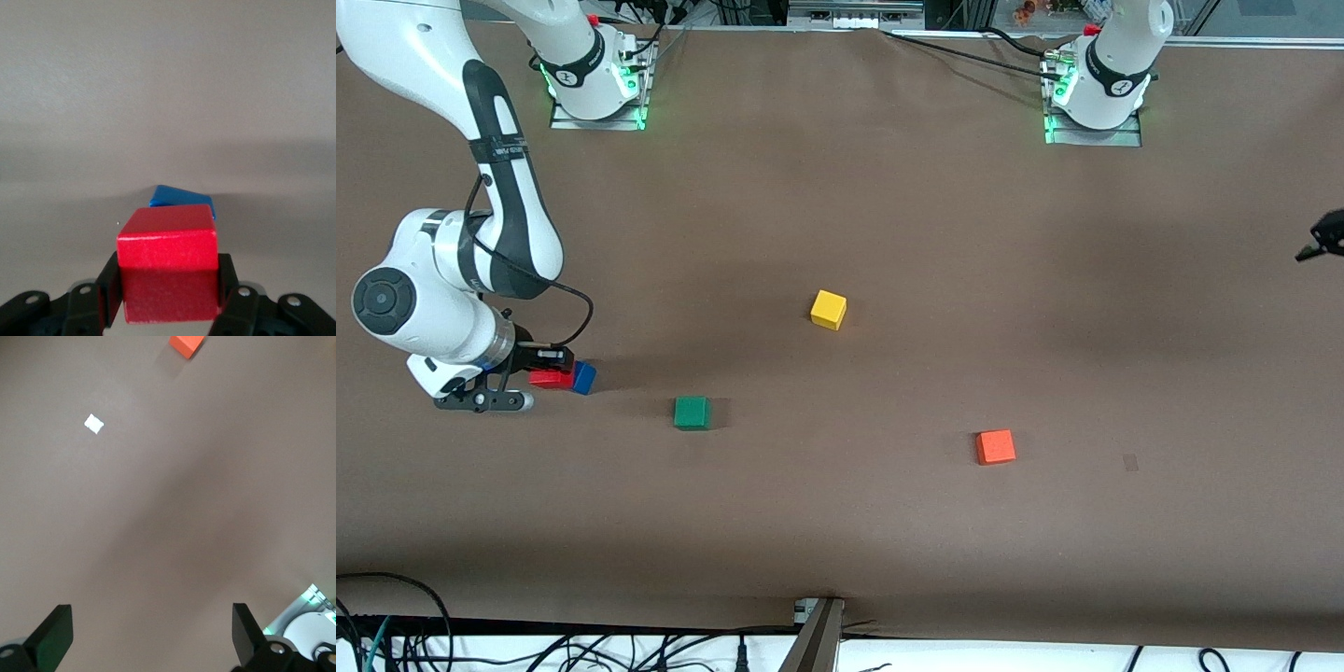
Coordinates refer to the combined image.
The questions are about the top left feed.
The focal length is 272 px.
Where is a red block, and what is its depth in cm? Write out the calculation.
Location: (169, 245)
Opposite edges: (118, 265), (217, 259)
Span in pixels = √((217 − 118)² + (265 − 259)²) = 99 px
Real span ≈ 5.0 cm
Distance = focal length × real span / span in pixels = 272 × 5.0 / 99 = 13.7 cm
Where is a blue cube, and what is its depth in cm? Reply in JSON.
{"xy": [182, 198], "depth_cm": 22.5}
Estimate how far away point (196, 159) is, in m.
0.24
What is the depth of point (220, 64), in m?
0.22
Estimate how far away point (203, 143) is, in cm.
23.3
